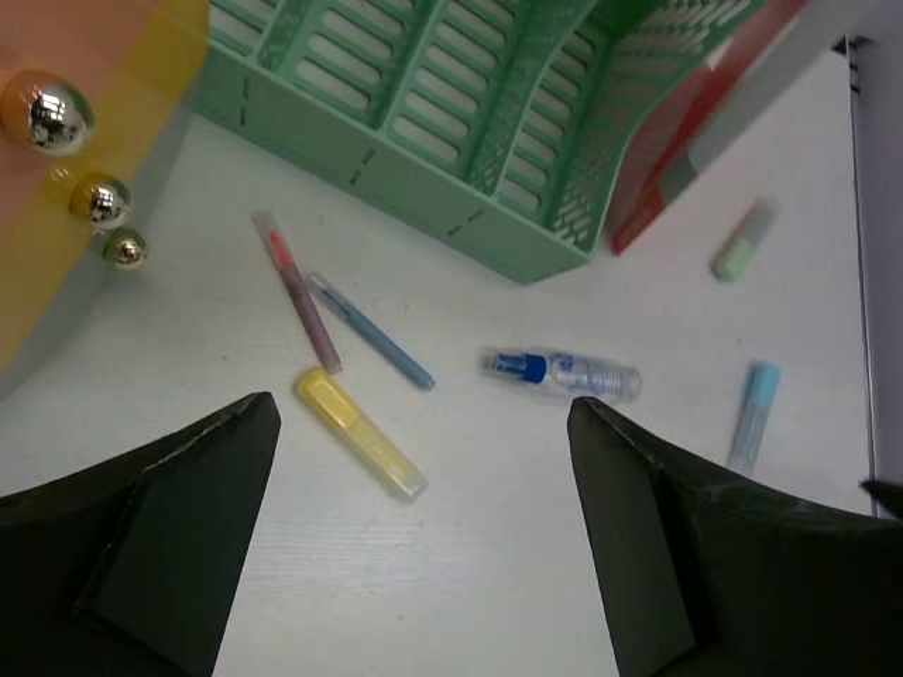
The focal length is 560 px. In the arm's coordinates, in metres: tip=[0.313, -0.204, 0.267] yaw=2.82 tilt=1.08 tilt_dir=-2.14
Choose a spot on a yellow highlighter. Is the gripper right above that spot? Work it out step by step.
Yellow highlighter: pixel (359, 435)
Spot straight below the gripper: (283, 415)
Error right in the image ~ 0.050 m
Error up in the image ~ -0.013 m
Image right, in the arm's axes = (cos(yaw), sin(yaw)) = (cos(2.82), sin(2.82)) = (-0.949, 0.316)
Image up, in the arm's axes = (-sin(yaw), cos(yaw)) = (-0.316, -0.949)
Move = error right * image right + error up * image up = 0.050 * (-0.949, 0.316) + (-0.013) * (-0.316, -0.949) = (-0.043, 0.028) m
New position = tip + move = (0.313, -0.204) + (-0.043, 0.028) = (0.270, -0.176) m
Distance to move = sqrt((-0.043)**2 + 0.028**2) = 0.051 m
Lined up (within 0.02 m)? 0.051 >= 0.02, so no
